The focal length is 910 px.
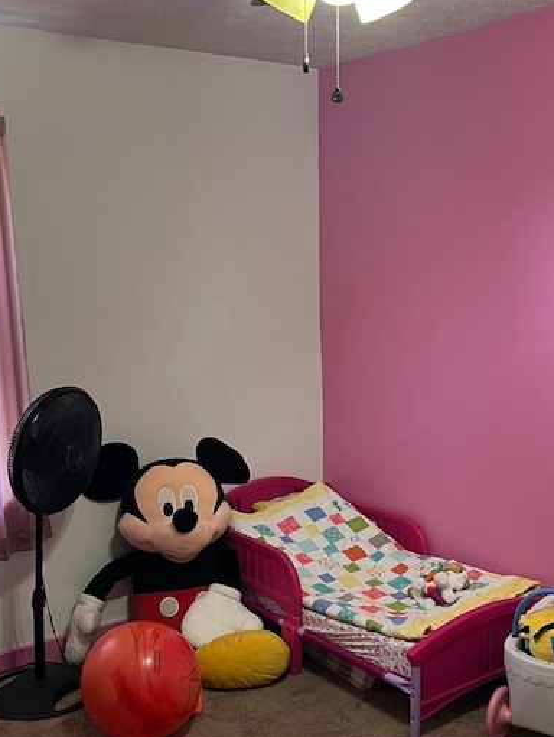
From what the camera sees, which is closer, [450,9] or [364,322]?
[450,9]

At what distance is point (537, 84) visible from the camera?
3.22 m

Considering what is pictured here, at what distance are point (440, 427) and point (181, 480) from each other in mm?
1074

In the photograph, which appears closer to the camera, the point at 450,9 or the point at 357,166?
the point at 450,9

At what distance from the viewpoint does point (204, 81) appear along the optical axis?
3788mm

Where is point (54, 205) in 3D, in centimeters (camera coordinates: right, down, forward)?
(-84, -61, 345)

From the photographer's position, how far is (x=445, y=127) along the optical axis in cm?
358

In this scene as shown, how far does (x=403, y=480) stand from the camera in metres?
3.91

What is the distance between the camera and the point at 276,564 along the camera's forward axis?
353cm

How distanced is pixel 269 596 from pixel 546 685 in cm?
118

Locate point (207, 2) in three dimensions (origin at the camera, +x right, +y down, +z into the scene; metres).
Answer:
(-0.23, -1.18, 2.99)

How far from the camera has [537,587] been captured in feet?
10.8

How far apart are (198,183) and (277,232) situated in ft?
1.48

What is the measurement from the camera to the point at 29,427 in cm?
300

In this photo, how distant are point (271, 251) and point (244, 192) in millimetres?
287

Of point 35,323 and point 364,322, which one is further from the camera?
point 364,322

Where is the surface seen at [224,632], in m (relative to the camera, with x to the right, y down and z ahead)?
(-0.20, 1.01, 3.44)

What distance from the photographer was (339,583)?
11.6 feet

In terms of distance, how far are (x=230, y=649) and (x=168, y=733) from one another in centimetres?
48

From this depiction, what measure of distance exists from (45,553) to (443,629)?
1.56 metres

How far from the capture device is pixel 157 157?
369 centimetres
